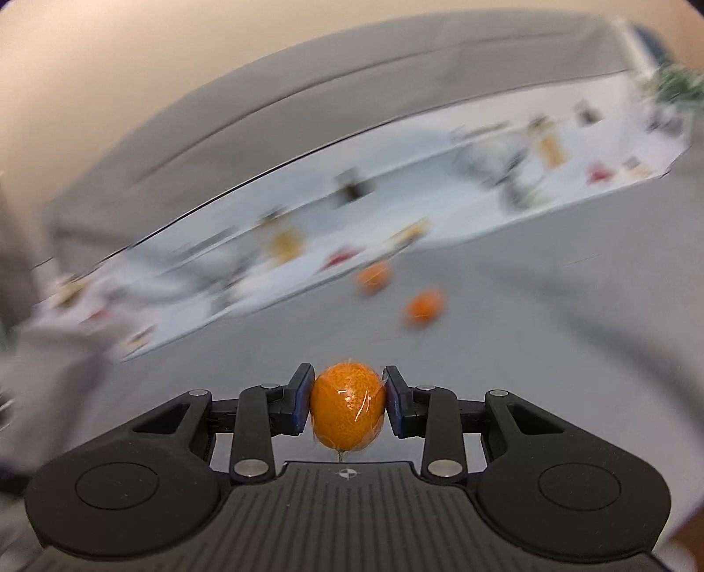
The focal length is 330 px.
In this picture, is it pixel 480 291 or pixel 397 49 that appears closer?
pixel 480 291

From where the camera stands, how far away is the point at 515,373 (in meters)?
0.30

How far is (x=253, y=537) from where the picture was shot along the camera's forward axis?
38 mm

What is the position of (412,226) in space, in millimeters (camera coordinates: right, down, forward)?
(109, -120, 558)

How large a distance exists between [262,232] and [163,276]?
0.26m

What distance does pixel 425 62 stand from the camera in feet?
1.75

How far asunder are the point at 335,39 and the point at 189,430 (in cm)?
71.5

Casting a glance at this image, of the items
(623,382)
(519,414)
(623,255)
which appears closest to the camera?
(519,414)

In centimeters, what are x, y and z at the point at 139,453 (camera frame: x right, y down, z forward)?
(-4.5, 3.4, 5.3)

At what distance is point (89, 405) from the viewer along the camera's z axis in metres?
0.47

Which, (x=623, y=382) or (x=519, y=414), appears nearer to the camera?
(x=519, y=414)

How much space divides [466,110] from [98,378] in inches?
36.45

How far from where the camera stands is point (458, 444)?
0.07 m

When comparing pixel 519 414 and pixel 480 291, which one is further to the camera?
pixel 480 291

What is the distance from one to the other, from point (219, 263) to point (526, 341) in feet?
1.94

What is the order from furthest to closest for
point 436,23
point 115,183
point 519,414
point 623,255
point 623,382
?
point 115,183, point 436,23, point 623,255, point 623,382, point 519,414

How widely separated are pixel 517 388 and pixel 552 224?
0.35 m

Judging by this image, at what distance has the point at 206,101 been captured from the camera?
543 millimetres

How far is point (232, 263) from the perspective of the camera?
0.67 m

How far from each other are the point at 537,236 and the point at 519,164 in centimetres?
21.1

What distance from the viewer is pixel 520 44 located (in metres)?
0.51

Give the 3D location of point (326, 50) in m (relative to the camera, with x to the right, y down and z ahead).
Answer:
(-0.047, -0.490, 0.525)

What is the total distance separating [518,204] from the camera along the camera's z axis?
55.6 cm
